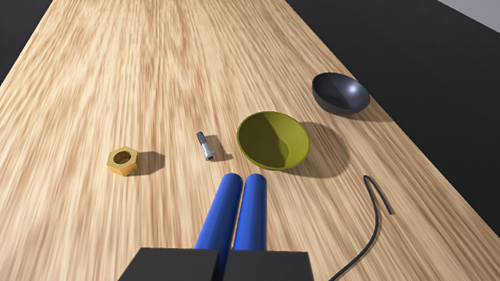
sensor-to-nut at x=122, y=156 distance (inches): 14.1
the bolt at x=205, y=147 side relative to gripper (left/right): left
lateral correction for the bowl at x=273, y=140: right
